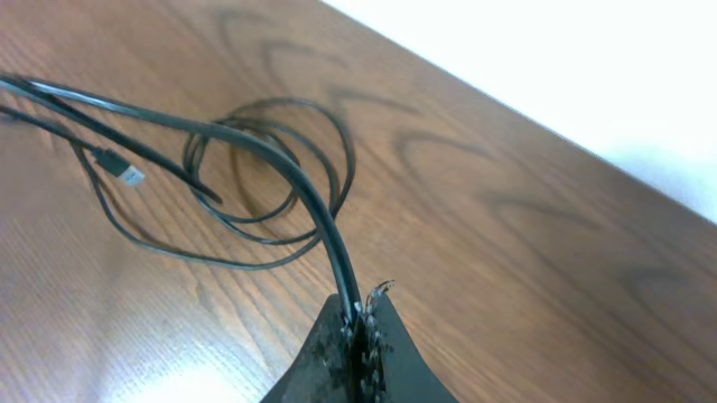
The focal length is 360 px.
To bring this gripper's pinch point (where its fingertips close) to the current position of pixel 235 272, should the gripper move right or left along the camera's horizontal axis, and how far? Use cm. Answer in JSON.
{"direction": "left", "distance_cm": 11.2}

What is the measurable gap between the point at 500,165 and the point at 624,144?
0.11 meters

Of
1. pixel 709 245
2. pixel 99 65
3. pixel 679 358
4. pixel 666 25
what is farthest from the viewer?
pixel 99 65

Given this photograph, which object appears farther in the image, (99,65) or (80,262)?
(99,65)

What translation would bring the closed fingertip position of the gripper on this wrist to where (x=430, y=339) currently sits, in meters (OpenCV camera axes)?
(0.064, 0.084, 0.213)

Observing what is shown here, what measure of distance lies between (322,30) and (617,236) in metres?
0.39

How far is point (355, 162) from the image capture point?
374mm

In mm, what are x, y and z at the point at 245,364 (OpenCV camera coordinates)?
(-94, 142, 312)

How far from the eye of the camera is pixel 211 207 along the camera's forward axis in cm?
36.6

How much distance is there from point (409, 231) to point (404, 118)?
0.13 meters

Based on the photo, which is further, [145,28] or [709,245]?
[145,28]

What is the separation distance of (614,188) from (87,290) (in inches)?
20.24

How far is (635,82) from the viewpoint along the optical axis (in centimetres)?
28.0

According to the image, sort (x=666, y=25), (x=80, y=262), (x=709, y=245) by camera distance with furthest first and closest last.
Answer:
1. (x=80, y=262)
2. (x=709, y=245)
3. (x=666, y=25)

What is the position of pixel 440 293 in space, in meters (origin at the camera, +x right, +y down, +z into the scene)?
(0.076, 0.083, 0.321)

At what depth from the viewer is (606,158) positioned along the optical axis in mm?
354

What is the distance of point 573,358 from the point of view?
295mm

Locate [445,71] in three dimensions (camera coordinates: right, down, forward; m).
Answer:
(0.101, -0.145, 0.408)

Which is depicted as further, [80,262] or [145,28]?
[145,28]

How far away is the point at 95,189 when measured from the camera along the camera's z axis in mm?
384

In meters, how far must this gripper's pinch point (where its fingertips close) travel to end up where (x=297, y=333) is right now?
0.24

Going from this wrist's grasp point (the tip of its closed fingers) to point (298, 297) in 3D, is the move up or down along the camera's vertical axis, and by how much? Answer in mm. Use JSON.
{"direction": "down", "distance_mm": 53}

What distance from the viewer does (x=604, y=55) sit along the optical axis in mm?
280

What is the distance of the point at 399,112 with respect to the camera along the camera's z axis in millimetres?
393

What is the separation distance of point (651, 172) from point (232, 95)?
0.43 metres

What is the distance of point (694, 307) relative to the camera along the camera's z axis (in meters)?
0.30

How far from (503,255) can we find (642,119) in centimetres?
16.1
